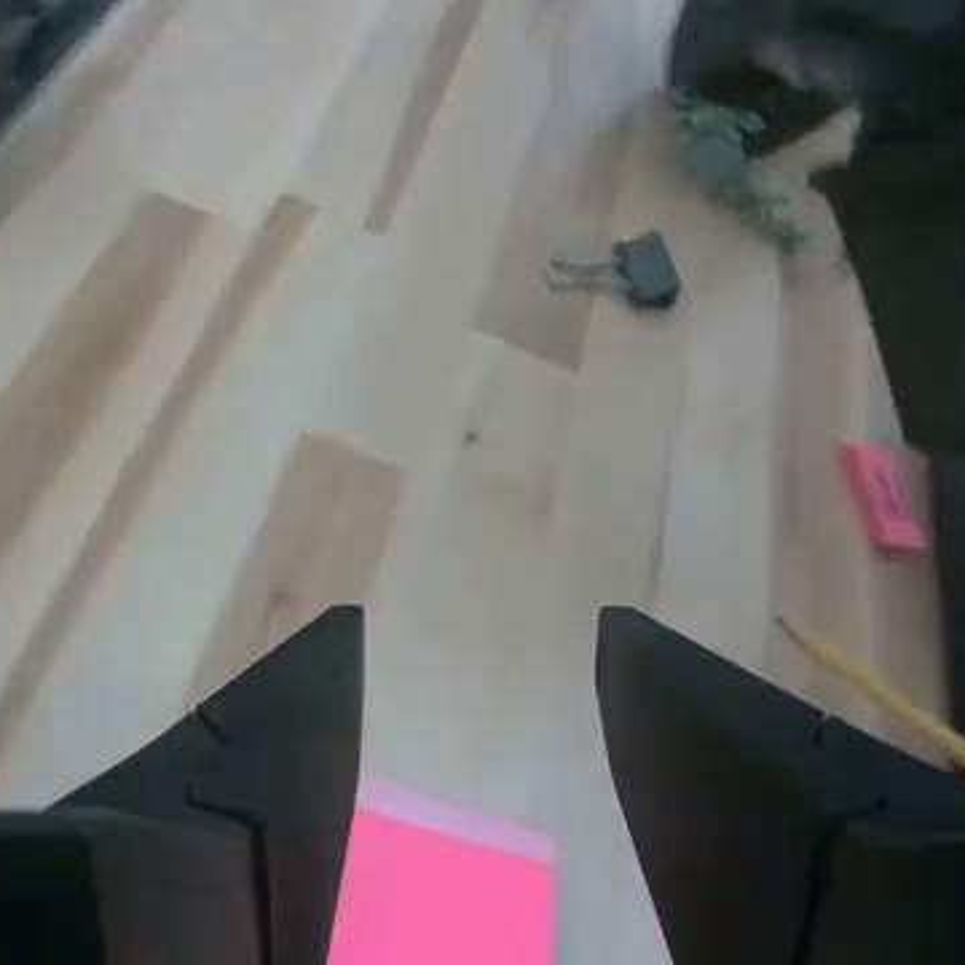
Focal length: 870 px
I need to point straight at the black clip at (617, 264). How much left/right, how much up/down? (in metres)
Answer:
0.083 metres right, 0.014 metres up
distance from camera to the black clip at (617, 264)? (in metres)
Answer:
about 0.379 metres
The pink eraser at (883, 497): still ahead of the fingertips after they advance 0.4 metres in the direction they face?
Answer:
nope
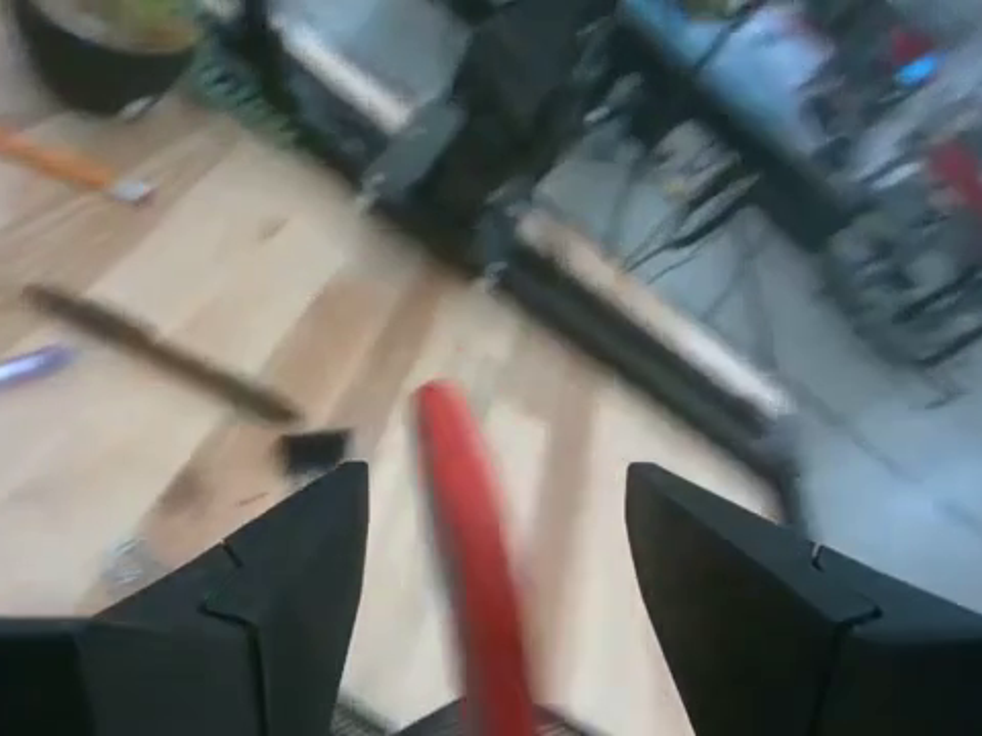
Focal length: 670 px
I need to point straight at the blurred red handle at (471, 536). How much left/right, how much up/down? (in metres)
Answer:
0.004 metres left, 0.015 metres down
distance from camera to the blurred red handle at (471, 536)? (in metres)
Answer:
about 0.122 metres
